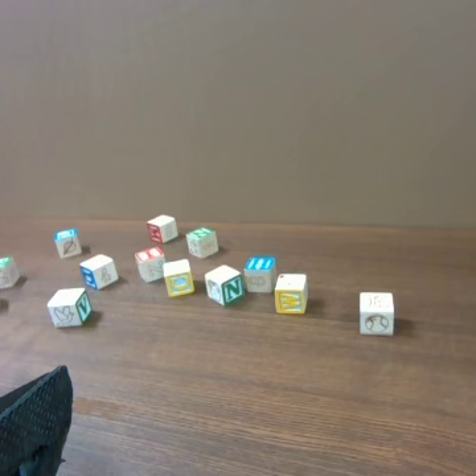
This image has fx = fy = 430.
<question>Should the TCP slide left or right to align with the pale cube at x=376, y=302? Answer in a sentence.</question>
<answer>Measured against the claw, the pale cube at x=376, y=302 lies right.</answer>
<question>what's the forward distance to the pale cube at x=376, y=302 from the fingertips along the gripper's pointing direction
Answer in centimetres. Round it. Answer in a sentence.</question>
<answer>Depth-wise, along the approach, the pale cube at x=376, y=302 lies in front of the fingers by 27 cm.</answer>
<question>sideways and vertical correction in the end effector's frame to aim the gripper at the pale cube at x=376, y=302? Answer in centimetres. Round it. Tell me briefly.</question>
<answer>Shift 9 cm to the right and 15 cm down.</answer>
